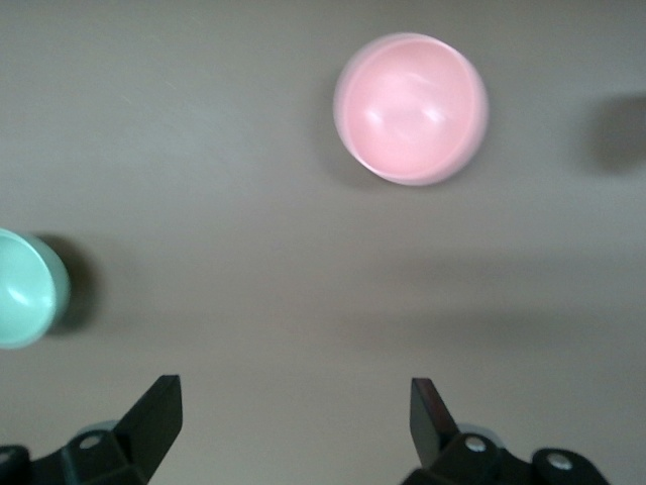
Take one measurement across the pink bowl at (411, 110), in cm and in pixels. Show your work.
Real span: about 13.5 cm
Edges: (370, 169), (451, 47)
Span in the image = sqrt((451 - 370)^2 + (169 - 47)^2) = 146 px
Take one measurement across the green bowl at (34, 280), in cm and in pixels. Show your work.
Real span: about 12.2 cm
Edges: (34, 237), (34, 341)
Span in the image = 341 - 237 = 104 px
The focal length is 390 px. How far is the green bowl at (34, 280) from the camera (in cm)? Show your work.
Distance from the camera = focal length * real span / span in the image = 390 * 12.2 / 104 = 45.8 cm
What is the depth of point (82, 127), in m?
0.464
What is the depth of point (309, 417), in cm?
48.1
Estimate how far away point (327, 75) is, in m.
0.427
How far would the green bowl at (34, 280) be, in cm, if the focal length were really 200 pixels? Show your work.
Distance from the camera = focal length * real span / span in the image = 200 * 12.2 / 104 = 23.5 cm
